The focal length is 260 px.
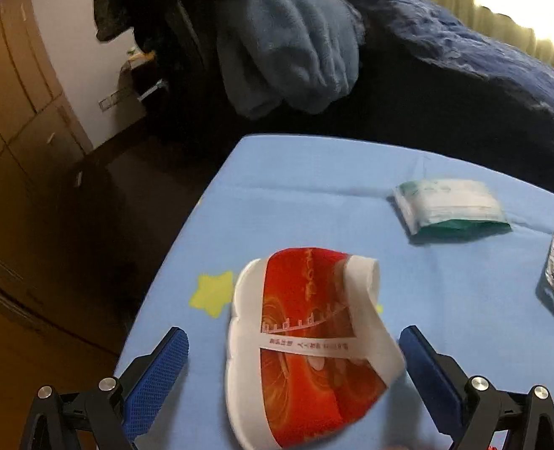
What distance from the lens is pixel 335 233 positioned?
0.15 m

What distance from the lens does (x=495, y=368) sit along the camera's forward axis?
3.21 inches

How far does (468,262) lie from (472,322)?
0.04m

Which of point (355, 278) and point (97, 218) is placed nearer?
point (355, 278)

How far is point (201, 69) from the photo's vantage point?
46.4cm

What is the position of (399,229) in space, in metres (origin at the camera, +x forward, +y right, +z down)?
(0.147, 0.076, 0.001)

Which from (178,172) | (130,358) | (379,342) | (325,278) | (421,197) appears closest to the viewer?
(379,342)

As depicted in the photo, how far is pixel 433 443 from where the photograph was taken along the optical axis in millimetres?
68

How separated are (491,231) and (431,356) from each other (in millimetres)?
122

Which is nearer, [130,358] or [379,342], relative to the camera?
[379,342]

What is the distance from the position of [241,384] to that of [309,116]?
54.3cm

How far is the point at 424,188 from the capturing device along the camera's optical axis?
152 millimetres

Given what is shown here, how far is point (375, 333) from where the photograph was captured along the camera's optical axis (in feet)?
0.24

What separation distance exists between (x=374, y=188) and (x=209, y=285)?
127mm

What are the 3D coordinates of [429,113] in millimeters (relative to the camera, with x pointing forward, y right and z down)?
(462, 330, -259)

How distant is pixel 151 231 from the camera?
94.2 cm

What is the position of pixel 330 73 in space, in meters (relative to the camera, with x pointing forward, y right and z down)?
(0.370, 0.083, -0.256)

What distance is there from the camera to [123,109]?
4.637ft

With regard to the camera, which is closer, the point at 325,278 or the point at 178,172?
the point at 325,278

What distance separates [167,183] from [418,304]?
1.20m

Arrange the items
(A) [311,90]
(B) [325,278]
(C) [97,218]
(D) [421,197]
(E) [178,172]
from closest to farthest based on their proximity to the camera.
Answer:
(B) [325,278] → (D) [421,197] → (A) [311,90] → (C) [97,218] → (E) [178,172]

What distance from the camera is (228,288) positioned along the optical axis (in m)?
0.14

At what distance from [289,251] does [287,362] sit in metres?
0.05
